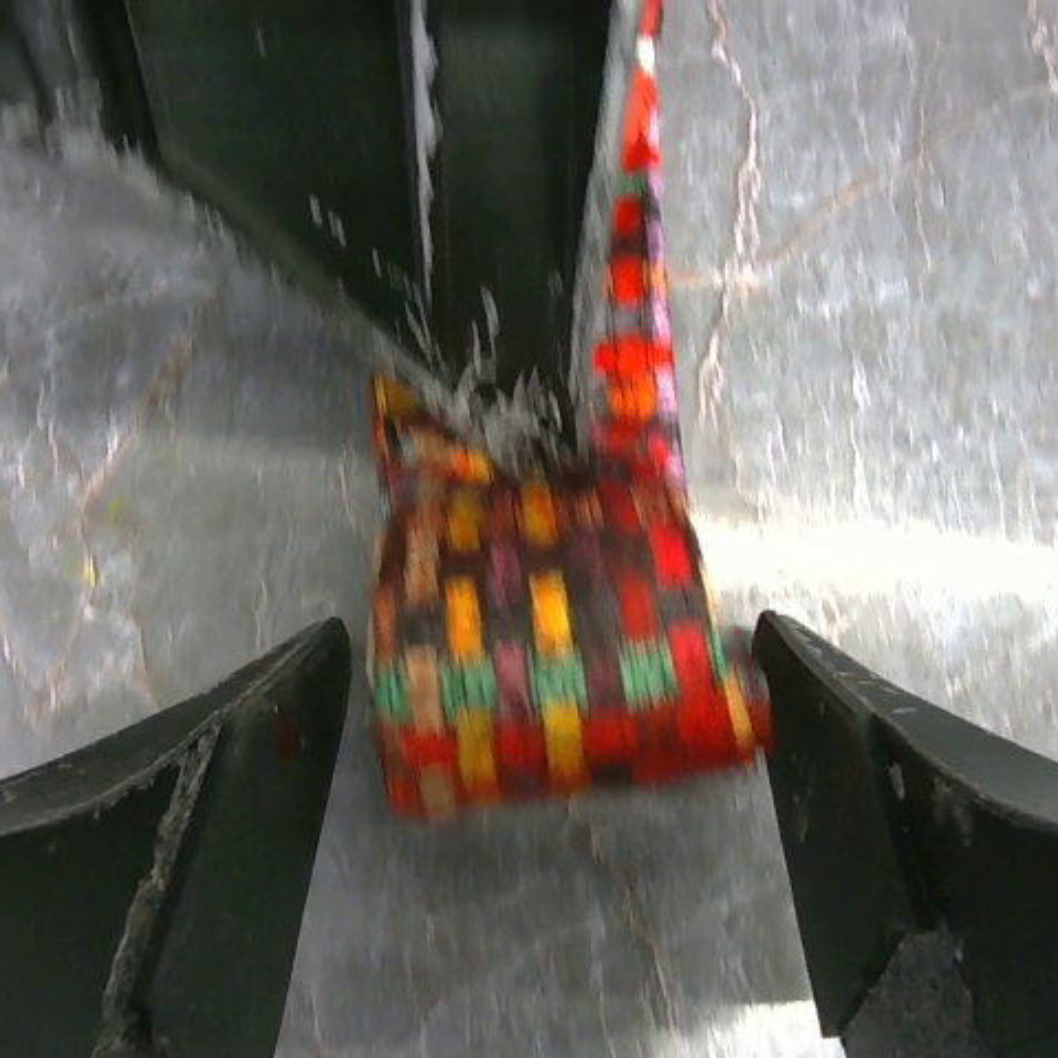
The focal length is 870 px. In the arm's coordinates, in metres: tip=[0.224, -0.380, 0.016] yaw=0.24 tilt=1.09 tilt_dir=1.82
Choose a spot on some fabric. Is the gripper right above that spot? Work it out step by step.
Fabric: at (552, 660)
Where the gripper would land: (551, 640)
Gap right in the image ≈ 0.001 m
Gap up in the image ≈ -0.005 m
Image right, in the arm's axes = (cos(yaw), sin(yaw)) = (cos(0.24), sin(0.24)) = (0.971, 0.238)
Image up, in the arm's axes = (-sin(yaw), cos(yaw)) = (-0.238, 0.971)
Move = gap right · image right + gap up · image up = 0.001 · (0.971, 0.238) + (-0.005) · (-0.238, 0.971) = (0.002, -0.005) m
New position = tip + move = (0.224, -0.380) + (0.002, -0.005) = (0.226, -0.385) m
Length of the move = √(0.002² + (-0.005)²) = 0.005 m
Lined up (within 0.02 m)? 0.005 < 0.02, so yes
